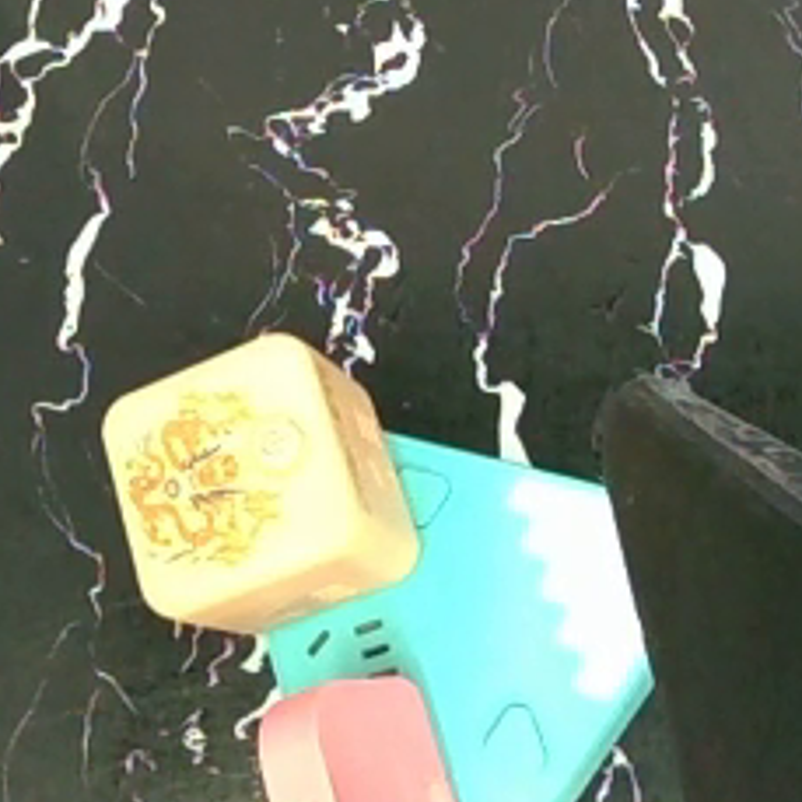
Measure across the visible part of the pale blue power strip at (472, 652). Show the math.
True size ≈ 6.7 cm
Opposite edges: (379, 593), (614, 744)
Apparent size = √((614 - 379)² + (744 - 593)²) = 279 px
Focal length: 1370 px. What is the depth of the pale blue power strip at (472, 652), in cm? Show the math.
Distance = focal length · true size / apparent size = 1370 · 6.7 / 279 = 32.9 cm
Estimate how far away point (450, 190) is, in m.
0.438
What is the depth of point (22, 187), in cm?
46.9
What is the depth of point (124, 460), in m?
0.332
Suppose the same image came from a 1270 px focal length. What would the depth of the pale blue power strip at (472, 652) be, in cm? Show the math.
Distance = focal length · true size / apparent size = 1270 · 6.7 / 279 = 30.5 cm
